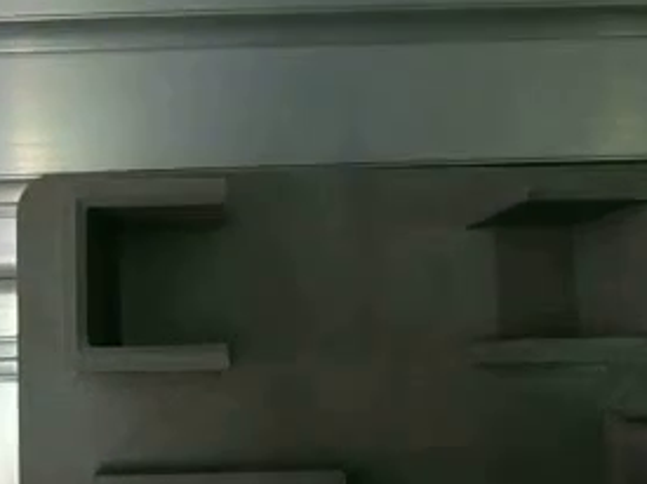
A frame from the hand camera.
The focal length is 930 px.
Need depth of the slotted aluminium table at x=257, y=85 from the camera. Give it in centimeters.
=> 23.5
How far off is pixel x=344, y=285 from whoever took this picture? Give it in centimeters.
=> 22.7
Kindly provide the distance between pixel x=231, y=22 and the grey fixture plate at x=372, y=440. Give it in centimeters.
=> 10.9
camera to the grey fixture plate at x=372, y=440 distance pls
Give it in centimeters.
=> 22.4
Can you estimate how far the slotted aluminium table at x=257, y=85 is from pixel x=83, y=95? Give it in centimeters.
=> 4.3
Along the viewing direction, how far away is pixel x=231, y=22? Give it in centimeters.
=> 23.7
